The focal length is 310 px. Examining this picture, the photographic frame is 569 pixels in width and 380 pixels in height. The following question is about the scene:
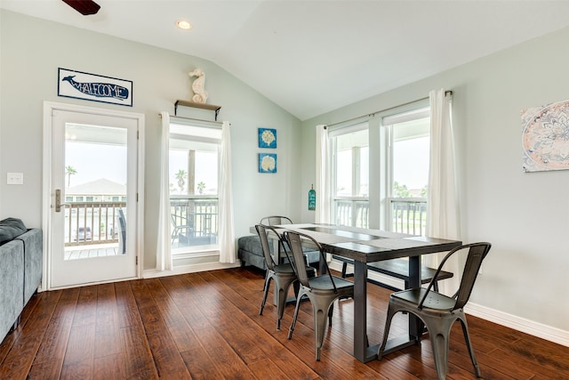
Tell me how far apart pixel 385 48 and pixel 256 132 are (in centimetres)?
231

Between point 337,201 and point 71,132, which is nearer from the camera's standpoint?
point 71,132

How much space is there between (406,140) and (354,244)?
6.30 feet

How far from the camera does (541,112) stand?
2.42m

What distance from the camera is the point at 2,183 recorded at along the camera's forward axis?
3240mm

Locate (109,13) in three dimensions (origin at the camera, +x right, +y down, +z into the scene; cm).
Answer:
(-192, -194, 336)

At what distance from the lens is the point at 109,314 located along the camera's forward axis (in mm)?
2783

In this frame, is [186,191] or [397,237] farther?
[186,191]

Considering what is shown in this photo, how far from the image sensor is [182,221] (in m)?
4.27

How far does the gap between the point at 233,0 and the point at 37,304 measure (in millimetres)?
3590

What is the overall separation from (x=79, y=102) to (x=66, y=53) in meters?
0.57

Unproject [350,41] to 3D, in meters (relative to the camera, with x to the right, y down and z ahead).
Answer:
(0.69, -1.54, 3.17)

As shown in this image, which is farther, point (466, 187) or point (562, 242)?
point (466, 187)

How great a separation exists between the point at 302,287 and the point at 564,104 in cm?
241

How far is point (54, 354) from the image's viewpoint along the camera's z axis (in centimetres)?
209

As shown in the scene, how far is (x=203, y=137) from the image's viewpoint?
173 inches

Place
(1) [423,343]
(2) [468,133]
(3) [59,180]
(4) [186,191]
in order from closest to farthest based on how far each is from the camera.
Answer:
(1) [423,343], (2) [468,133], (3) [59,180], (4) [186,191]

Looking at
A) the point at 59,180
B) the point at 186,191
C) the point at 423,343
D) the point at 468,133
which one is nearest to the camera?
the point at 423,343

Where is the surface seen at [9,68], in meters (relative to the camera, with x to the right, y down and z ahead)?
(-2.97, -1.30, 3.29)

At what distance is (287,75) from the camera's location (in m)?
4.14

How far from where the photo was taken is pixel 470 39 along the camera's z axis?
2.67 meters

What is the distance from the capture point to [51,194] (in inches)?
136

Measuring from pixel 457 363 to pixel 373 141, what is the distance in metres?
2.55
